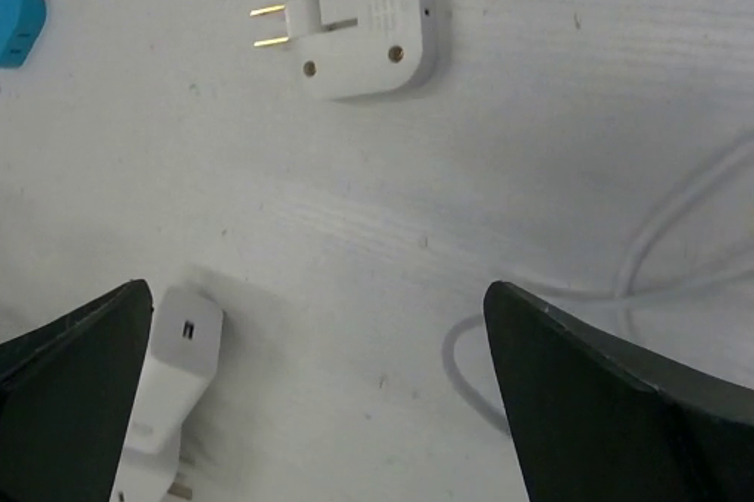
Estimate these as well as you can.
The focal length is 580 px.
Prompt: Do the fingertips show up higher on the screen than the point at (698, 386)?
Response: yes

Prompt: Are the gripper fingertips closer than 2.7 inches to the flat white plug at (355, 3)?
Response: no

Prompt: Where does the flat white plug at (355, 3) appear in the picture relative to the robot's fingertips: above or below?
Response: above

